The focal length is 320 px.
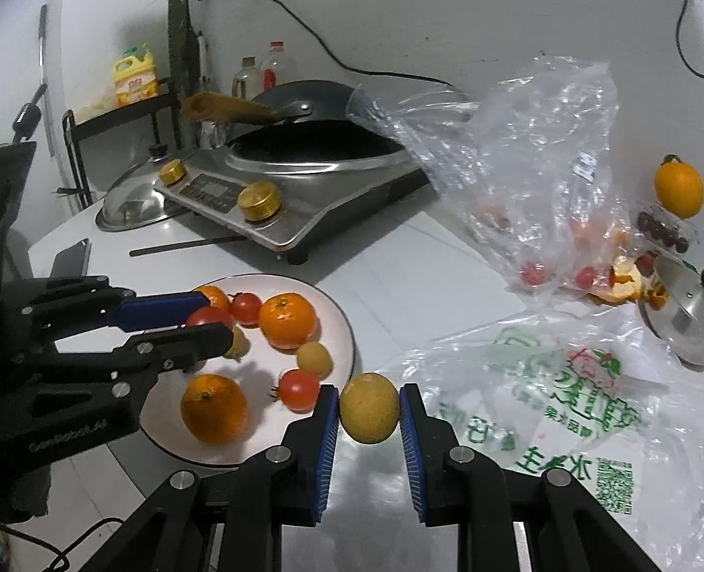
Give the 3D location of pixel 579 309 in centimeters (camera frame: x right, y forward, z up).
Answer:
(26.3, 30.5, -2.3)

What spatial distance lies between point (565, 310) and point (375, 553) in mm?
310

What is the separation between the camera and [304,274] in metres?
0.344

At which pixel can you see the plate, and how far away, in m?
(344,333), 0.235 m

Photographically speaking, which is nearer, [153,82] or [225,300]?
[225,300]

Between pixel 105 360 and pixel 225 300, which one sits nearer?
pixel 105 360

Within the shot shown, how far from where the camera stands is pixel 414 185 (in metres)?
0.491

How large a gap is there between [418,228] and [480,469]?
0.388 m

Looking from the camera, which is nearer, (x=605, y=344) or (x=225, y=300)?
(x=605, y=344)

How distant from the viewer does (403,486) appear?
171mm

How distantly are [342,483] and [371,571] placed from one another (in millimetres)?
60

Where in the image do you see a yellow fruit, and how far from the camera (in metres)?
[370,407], 0.108 metres

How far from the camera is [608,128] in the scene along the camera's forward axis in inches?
9.73

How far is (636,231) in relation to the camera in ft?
1.139

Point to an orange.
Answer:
[678, 189]

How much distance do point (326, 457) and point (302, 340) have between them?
0.157 m

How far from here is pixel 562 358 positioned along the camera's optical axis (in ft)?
0.718

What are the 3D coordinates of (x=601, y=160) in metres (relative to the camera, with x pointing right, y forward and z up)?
(0.282, 0.265, 0.152)

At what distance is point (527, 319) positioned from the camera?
0.716ft

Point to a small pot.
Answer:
(691, 323)

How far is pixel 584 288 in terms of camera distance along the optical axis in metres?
0.303
